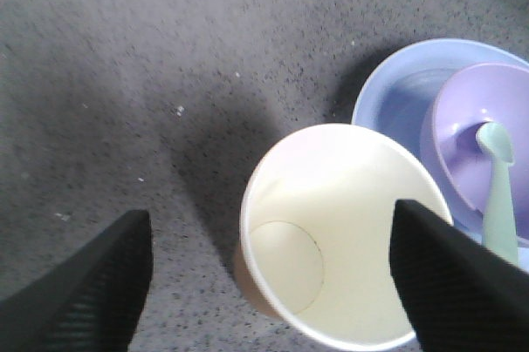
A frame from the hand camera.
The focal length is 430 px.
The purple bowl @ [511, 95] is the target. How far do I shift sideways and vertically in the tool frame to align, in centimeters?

right by 18.8 cm, then down by 2.9 cm

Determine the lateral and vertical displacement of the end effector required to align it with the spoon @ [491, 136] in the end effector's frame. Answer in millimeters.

right by 180 mm, then down by 64 mm

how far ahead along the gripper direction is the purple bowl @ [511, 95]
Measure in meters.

0.212 m

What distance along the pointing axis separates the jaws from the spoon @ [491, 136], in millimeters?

212 mm

